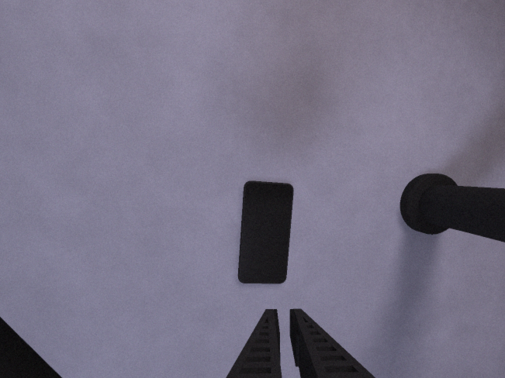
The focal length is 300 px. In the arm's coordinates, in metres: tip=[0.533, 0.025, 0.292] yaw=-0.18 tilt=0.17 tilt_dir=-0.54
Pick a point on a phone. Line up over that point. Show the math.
Phone: at (265, 232)
Where the gripper would land: (240, 228)
Error right in the picture ~ 0.034 m
Error up in the picture ~ -0.006 m
Picture right, in the arm's axes = (cos(yaw), sin(yaw)) = (cos(-0.18), sin(-0.18)) = (0.984, -0.179)
Picture up, in the arm's axes = (-sin(yaw), cos(yaw)) = (0.179, 0.984)
Move = error right * picture right + error up * picture up = 0.034 * (0.984, -0.179) + (-0.006) * (0.179, 0.984) = (0.032, -0.012) m
Goal = tip + move = (0.533, 0.025) + (0.032, -0.012) = (0.565, 0.013) m
Distance to move = sqrt(0.032**2 + (-0.012)**2) = 0.034 m
Lined up before moving (within 0.02 m)? 0.034 >= 0.02, so no
